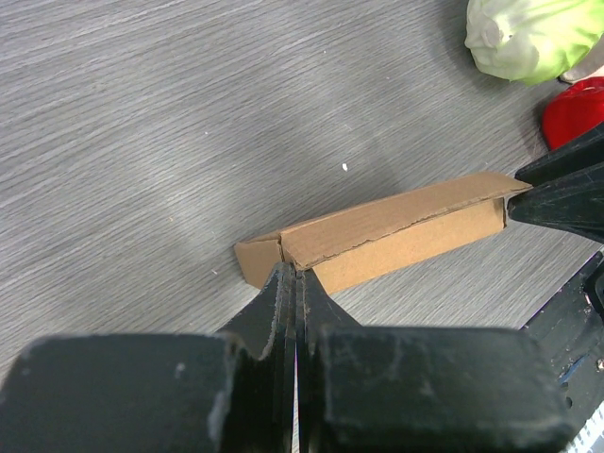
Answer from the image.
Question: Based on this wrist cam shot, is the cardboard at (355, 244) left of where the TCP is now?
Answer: No

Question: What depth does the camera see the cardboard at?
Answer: 14.5 centimeters

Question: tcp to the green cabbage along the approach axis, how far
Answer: 18.0 centimeters

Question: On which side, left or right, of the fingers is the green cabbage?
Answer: Right

